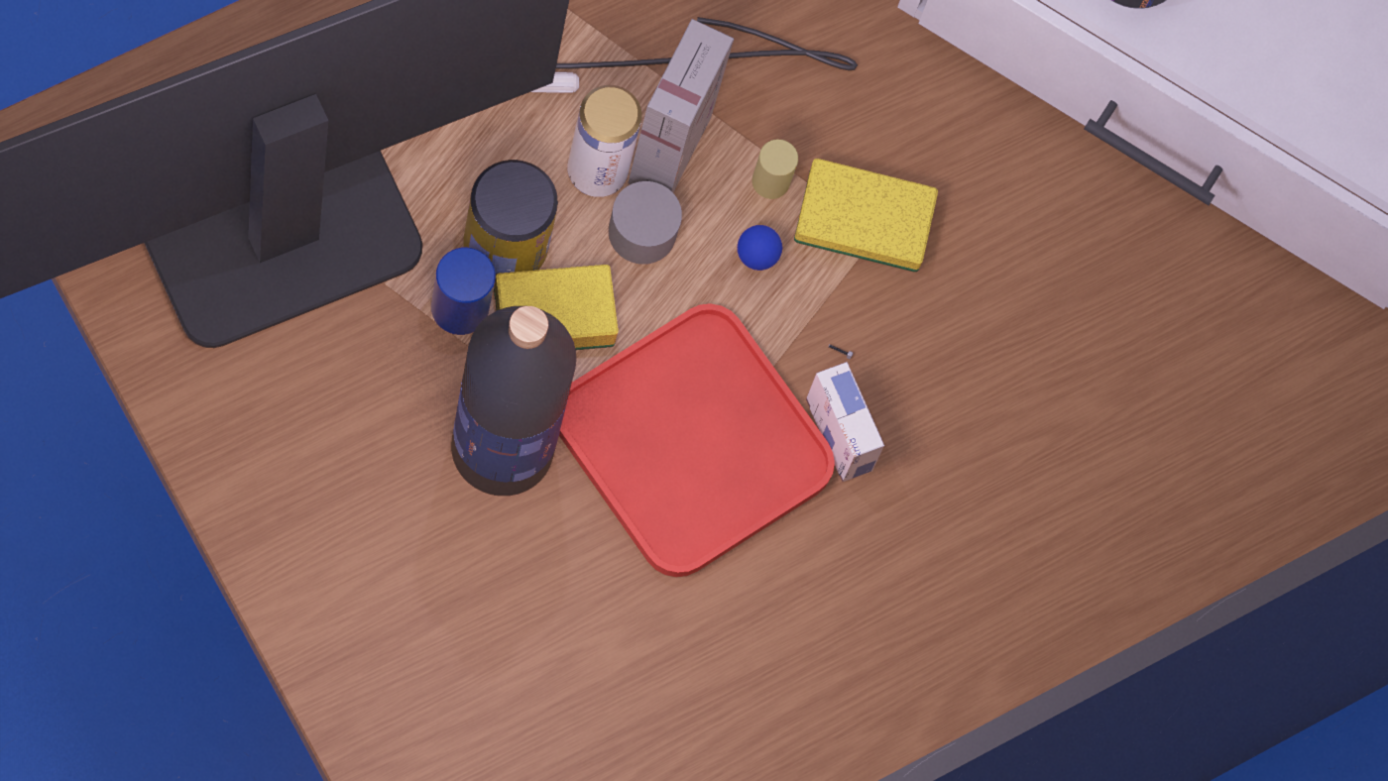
the cylinder at column 644, row 222 breadth: 0.2ft
the sponge at column 866, row 215 estimated length: 0.4ft
distance from the can at column 604, row 141 to the sponge at column 866, row 215: 0.9ft
the can at column 604, row 141 z-depth: 12.4ft
